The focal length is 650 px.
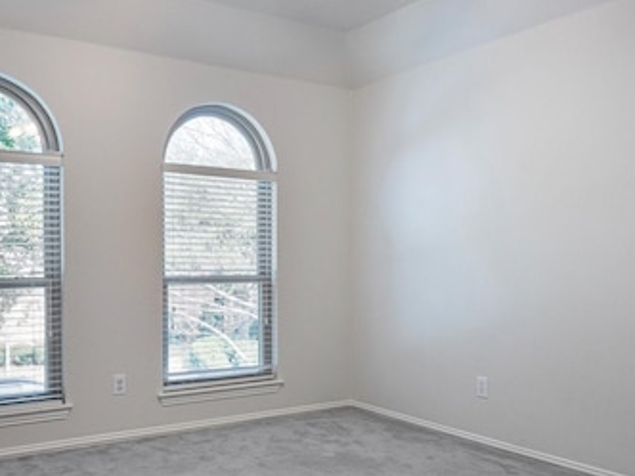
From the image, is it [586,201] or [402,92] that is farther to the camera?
[402,92]

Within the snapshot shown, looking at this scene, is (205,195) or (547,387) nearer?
(547,387)

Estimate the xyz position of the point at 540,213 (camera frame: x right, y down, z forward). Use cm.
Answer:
(127, -13, 392)

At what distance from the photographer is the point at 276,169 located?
4867 millimetres

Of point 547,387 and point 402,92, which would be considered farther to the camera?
point 402,92

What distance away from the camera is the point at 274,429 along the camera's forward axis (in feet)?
14.3

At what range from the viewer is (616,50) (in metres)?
3.59

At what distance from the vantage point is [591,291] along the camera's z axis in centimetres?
365

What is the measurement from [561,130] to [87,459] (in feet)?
10.7

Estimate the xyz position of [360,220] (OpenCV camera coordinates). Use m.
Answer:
(0.32, -0.13, 5.16)

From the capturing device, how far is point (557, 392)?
377 centimetres

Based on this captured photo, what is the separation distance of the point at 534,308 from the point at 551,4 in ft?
5.54

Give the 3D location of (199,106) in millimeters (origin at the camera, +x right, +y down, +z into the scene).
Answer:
(-824, -909, 4536)

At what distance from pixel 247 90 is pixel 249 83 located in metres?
0.06

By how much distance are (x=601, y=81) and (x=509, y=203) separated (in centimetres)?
82

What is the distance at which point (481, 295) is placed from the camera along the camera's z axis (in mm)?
4214

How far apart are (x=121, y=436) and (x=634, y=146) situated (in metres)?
3.36

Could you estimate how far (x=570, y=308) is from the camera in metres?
3.74

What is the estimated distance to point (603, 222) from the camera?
11.9 ft

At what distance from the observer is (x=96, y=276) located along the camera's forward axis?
400 centimetres

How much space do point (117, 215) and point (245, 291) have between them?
1.15 m
